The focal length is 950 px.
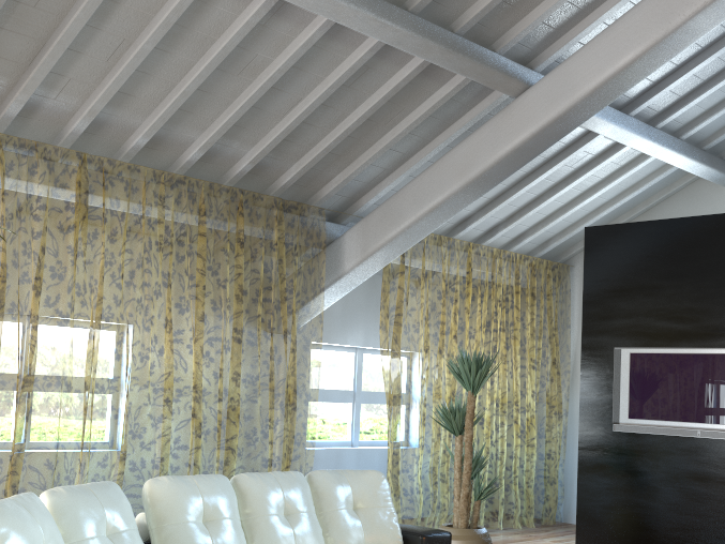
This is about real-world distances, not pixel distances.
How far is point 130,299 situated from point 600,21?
624 cm

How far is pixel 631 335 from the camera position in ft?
24.1

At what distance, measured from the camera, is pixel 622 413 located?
725 centimetres

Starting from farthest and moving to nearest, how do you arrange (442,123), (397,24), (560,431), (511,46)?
(560,431)
(442,123)
(511,46)
(397,24)

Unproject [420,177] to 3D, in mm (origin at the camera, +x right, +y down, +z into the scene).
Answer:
(413, -678, 6884)

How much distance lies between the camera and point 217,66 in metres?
5.66

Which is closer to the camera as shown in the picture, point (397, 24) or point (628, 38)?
point (397, 24)

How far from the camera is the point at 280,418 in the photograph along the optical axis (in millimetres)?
11568

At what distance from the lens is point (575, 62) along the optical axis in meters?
6.10

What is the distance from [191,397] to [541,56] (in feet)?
20.7

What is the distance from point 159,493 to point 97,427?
22.9ft

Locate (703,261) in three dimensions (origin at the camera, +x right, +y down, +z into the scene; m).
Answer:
(2.47, -0.07, 7.03)

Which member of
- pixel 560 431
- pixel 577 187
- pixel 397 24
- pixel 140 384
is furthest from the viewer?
pixel 560 431

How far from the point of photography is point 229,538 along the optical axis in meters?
3.98

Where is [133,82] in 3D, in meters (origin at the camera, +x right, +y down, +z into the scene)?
(-1.34, -1.11, 5.57)

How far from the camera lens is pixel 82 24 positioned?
496 centimetres

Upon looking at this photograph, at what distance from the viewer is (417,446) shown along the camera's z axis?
1253cm

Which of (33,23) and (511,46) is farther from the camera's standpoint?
(511,46)

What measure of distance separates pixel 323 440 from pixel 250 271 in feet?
10.7

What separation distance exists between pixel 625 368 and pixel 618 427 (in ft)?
1.49

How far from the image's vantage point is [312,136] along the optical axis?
21.6ft

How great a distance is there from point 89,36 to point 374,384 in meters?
4.81

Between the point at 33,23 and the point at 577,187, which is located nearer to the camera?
the point at 33,23
